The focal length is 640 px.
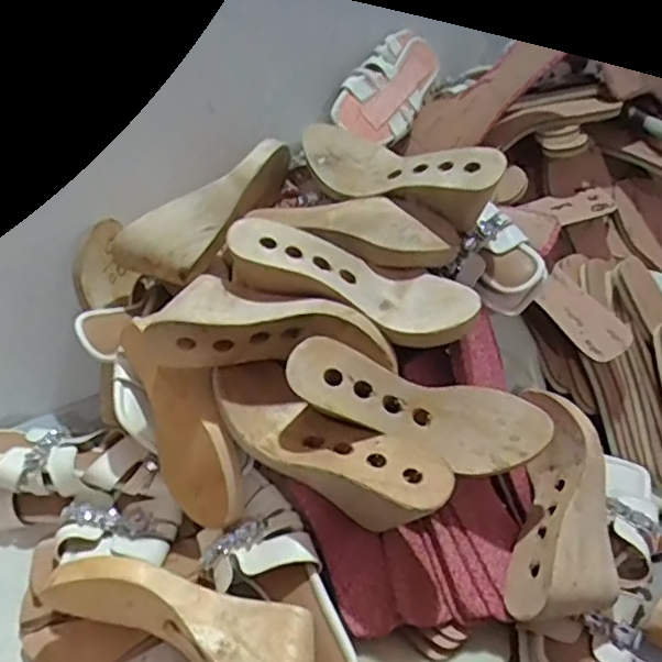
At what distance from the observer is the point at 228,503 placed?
1.850ft

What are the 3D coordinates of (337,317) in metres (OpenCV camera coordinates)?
(0.005, -0.012, 0.556)

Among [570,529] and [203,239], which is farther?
[203,239]

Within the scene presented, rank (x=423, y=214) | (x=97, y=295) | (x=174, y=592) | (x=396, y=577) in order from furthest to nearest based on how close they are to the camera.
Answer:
(x=97, y=295) → (x=423, y=214) → (x=396, y=577) → (x=174, y=592)

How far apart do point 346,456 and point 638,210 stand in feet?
1.56

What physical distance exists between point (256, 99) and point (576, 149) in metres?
0.36

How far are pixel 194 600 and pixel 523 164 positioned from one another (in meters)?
0.58

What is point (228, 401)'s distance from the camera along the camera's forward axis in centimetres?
55.3

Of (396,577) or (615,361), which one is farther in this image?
(615,361)

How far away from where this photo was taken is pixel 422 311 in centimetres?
58.4

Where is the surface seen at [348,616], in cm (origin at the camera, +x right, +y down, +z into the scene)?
(1.4, 24.0, 53.4)

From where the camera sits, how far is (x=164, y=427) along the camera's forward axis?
0.58 m

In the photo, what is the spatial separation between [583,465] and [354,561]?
218 mm

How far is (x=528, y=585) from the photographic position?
524 mm

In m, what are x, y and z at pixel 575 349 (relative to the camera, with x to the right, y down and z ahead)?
(0.253, 0.019, 0.656)

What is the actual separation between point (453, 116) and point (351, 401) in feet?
1.29

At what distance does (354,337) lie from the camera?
0.56 meters

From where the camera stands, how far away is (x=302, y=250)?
1.889 feet

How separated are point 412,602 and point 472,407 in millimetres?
173

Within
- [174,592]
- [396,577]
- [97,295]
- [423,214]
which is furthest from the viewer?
[97,295]

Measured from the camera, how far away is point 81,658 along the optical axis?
0.52 m

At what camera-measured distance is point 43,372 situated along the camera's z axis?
29.72 inches

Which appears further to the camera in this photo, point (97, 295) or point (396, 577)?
point (97, 295)
